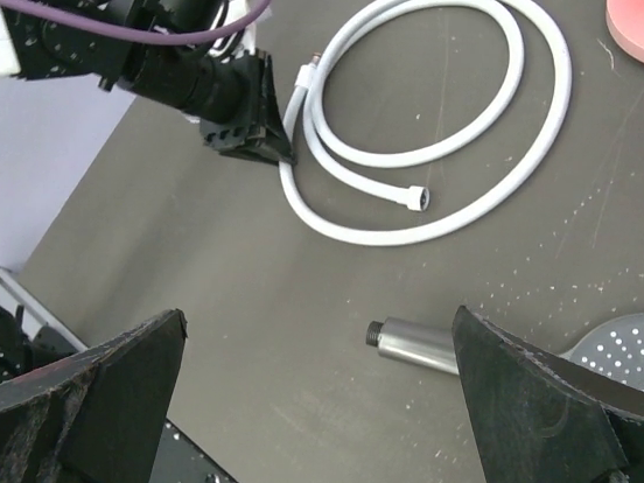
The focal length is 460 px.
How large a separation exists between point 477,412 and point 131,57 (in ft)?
1.188

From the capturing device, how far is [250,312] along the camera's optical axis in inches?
18.79

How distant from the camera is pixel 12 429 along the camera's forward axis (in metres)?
0.068

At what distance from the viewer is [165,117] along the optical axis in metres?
0.710

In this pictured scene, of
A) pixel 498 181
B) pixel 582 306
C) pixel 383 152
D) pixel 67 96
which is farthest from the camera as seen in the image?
pixel 67 96

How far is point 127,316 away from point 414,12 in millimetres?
509

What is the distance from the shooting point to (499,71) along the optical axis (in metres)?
0.463

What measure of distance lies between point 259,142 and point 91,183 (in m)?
0.406

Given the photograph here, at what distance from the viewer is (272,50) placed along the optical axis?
65.4cm

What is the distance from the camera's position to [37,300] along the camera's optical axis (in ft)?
2.170

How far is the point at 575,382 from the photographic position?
0.086 meters

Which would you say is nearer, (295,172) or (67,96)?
(295,172)

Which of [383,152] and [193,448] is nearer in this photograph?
[193,448]

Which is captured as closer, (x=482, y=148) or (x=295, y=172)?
(x=482, y=148)

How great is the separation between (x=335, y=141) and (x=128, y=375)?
0.425 metres

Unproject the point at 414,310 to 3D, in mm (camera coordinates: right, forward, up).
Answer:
(81, 396, -61)

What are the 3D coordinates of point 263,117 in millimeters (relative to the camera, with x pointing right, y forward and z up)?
(-57, 449, 120)

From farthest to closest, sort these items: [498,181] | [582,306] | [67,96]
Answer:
1. [67,96]
2. [498,181]
3. [582,306]

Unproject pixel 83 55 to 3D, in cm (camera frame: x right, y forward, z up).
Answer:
(-17.2, 33.5, 13.4)

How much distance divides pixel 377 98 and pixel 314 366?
1.001 feet

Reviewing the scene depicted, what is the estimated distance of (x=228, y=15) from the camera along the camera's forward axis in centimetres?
44.4

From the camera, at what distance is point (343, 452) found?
1.220ft

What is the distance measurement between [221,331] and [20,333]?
0.724 ft
